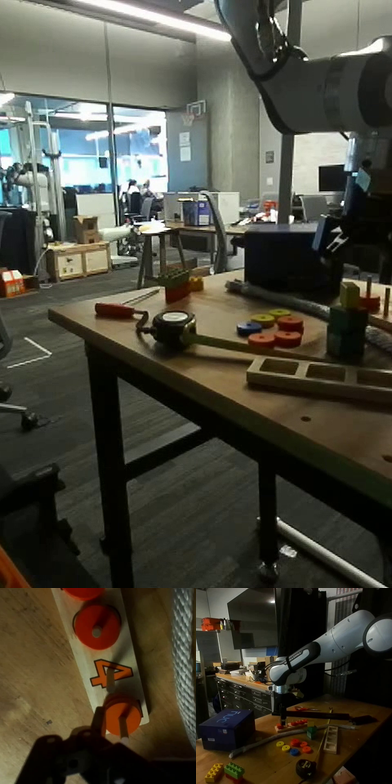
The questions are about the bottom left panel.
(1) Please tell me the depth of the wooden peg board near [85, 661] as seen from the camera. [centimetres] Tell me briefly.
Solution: The wooden peg board near [85, 661] has a depth from the camera of 18.2cm.
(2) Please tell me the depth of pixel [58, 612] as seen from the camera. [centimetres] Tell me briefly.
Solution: Pixel [58, 612] has a depth from the camera of 17.9cm.
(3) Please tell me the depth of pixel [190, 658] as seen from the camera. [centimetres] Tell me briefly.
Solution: Pixel [190, 658] has a depth from the camera of 18.0cm.
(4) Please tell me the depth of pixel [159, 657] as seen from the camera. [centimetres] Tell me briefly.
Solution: Pixel [159, 657] has a depth from the camera of 19.2cm.
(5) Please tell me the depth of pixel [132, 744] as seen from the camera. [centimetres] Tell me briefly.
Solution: Pixel [132, 744] has a depth from the camera of 23.0cm.
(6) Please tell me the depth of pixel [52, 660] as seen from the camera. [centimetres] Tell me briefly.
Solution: Pixel [52, 660] has a depth from the camera of 19.4cm.
